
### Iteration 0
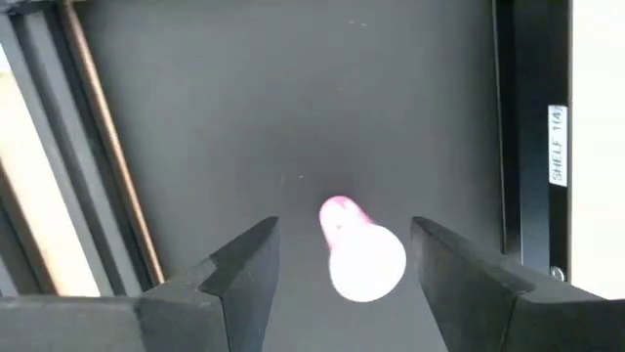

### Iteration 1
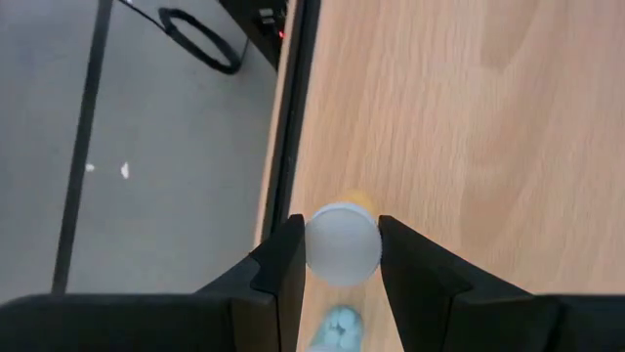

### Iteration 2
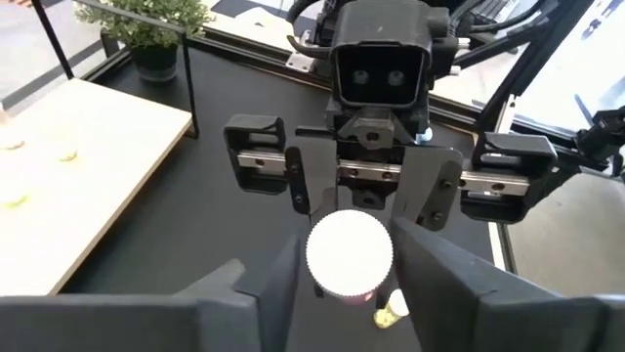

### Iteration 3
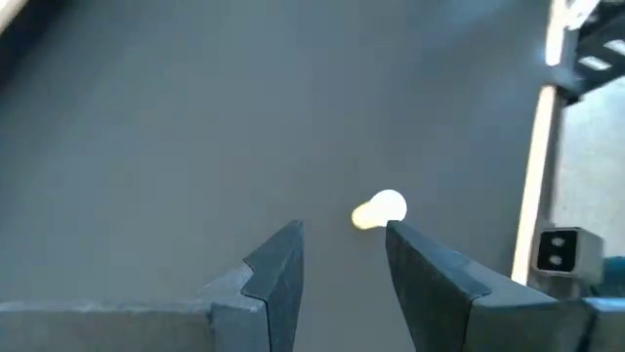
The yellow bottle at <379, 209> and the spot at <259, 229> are 10.8 cm apart.
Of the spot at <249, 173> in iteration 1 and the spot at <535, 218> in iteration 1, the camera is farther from the spot at <249, 173> in iteration 1.
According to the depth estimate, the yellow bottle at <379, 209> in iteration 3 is 24.3 cm from the camera.
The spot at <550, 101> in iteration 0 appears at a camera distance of 12.8 cm.
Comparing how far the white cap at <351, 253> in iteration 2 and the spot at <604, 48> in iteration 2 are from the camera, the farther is the spot at <604, 48> in iteration 2.
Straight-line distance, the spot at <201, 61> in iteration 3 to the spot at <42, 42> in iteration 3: 13.7 cm.
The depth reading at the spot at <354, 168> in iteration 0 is 16.1 cm.
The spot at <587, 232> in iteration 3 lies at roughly 28.6 cm from the camera.
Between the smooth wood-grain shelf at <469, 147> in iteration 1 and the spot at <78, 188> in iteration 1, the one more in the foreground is the smooth wood-grain shelf at <469, 147> in iteration 1.
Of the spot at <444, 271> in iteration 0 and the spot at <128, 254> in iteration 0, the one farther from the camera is the spot at <128, 254> in iteration 0.
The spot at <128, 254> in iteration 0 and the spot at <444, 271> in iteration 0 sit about 13.7 cm from each other.
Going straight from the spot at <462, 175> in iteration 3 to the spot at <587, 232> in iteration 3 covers 11.7 cm.
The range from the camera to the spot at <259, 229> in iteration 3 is 28.1 cm.
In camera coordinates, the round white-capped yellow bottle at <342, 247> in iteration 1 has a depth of 9.8 cm.
